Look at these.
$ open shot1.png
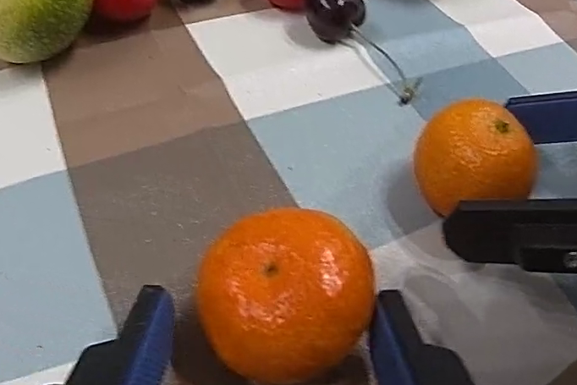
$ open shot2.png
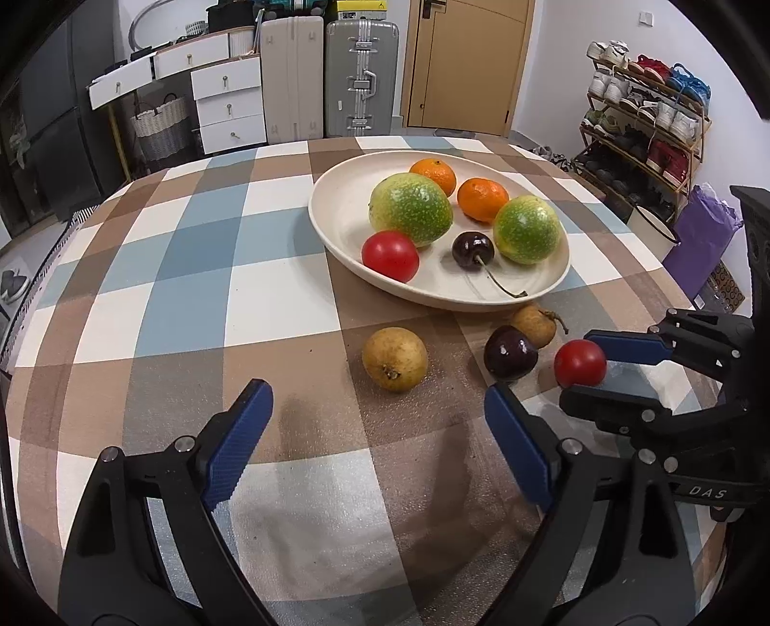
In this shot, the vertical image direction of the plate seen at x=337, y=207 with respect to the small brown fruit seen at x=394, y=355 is up.
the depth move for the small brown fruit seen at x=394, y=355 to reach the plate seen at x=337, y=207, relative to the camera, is farther
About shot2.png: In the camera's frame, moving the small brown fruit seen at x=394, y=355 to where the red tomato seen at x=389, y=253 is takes 0 centimetres to the left, 5 centimetres up and 3 centimetres forward.
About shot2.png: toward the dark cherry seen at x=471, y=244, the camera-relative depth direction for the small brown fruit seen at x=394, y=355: farther
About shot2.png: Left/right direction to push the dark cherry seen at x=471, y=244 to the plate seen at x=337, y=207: left.
